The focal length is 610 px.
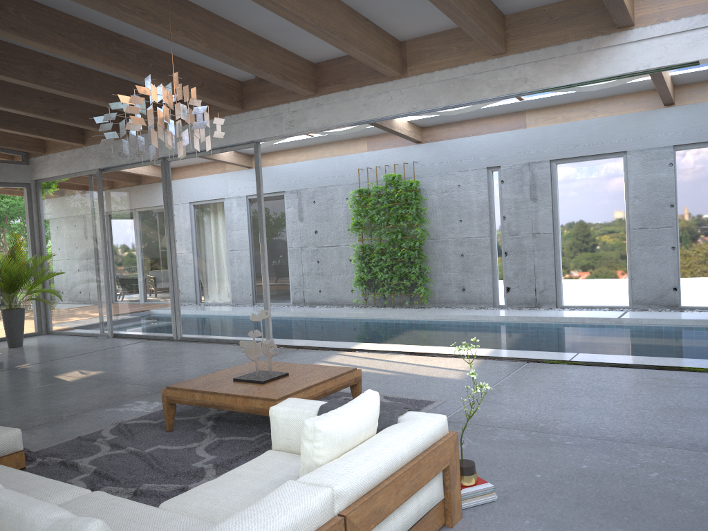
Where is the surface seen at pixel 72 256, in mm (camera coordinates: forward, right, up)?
(10406, -4782, 147)

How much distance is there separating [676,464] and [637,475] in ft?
0.98

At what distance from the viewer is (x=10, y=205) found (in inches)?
414

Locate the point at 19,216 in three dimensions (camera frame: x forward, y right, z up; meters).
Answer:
(10.65, -5.81, 0.86)

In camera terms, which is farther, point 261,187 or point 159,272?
point 159,272

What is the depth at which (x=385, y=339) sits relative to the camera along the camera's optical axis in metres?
8.65

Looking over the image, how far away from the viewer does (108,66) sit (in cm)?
633

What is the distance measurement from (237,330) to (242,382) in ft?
13.5

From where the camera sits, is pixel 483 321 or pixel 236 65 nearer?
pixel 236 65

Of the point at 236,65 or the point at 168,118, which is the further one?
the point at 236,65

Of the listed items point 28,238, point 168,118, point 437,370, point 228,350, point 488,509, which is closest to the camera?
point 488,509

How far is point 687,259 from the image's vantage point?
365 inches

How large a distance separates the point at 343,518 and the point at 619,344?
6089 millimetres

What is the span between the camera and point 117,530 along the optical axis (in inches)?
91.3

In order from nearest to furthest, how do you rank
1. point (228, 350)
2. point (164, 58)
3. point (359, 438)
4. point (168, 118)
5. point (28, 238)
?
point (359, 438)
point (168, 118)
point (164, 58)
point (228, 350)
point (28, 238)

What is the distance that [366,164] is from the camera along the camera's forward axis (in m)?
12.1

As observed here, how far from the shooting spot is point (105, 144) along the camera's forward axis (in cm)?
395

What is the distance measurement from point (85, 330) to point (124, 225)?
2028 millimetres

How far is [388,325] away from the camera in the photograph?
391 inches

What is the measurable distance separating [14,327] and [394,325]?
589cm

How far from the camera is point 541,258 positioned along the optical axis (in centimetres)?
1036

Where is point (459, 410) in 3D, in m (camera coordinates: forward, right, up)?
(4.72, 0.81, -1.12)

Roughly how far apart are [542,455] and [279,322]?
7878 mm
